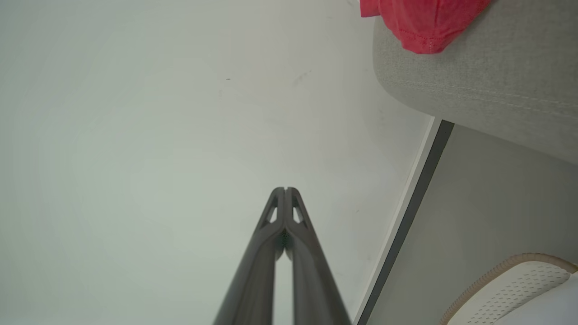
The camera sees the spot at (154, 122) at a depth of 541 mm.
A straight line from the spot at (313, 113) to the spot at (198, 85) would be 278 mm long.
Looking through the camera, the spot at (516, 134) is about 184 mm away.
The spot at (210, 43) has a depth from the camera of 478 mm.
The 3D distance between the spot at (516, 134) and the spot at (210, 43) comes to 533 mm.
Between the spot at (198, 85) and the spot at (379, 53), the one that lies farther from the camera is the spot at (198, 85).
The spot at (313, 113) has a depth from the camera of 552 mm.
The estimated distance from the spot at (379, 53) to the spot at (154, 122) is 510 mm.
